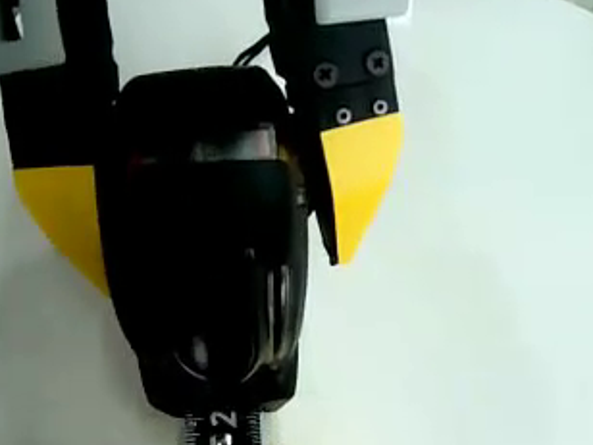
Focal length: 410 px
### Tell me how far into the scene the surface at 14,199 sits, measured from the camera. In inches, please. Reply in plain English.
The image puts the surface at 14,199 at a depth of 6 inches.

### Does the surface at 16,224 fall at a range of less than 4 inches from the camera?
no

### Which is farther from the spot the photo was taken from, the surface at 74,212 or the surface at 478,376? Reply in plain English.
Between the surface at 74,212 and the surface at 478,376, the greater distance from the camera belongs to the surface at 478,376.

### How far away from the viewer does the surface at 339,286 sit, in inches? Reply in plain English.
From where the picture was taken, the surface at 339,286 is about 6 inches away.

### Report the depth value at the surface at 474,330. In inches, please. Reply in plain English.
The estimated depth of the surface at 474,330 from the camera is 6 inches.

